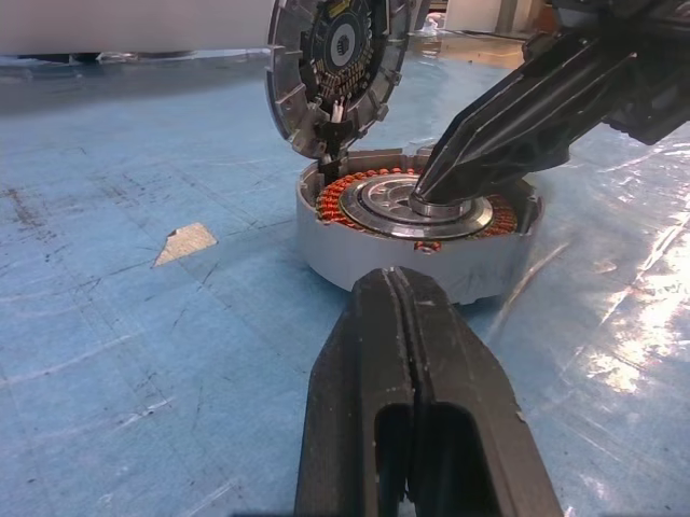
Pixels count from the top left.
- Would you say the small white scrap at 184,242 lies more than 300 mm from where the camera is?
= No
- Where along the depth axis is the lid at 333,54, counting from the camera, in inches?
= 6.7
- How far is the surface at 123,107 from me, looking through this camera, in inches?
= 15.0
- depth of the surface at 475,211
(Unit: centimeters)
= 15.9
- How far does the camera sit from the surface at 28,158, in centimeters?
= 26.9
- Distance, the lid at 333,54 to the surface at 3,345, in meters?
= 0.154
